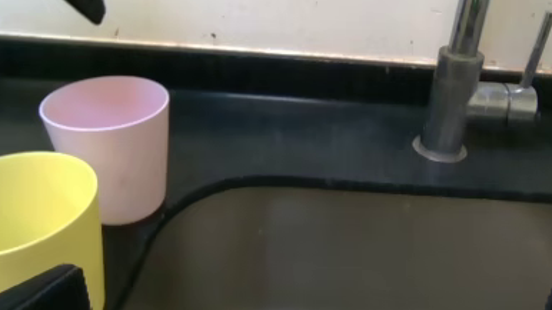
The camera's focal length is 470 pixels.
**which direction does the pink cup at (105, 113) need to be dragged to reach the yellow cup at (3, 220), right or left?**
Left.

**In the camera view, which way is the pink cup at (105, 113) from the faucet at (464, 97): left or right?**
Left.

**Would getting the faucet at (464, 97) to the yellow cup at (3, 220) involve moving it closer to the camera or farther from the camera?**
Closer.

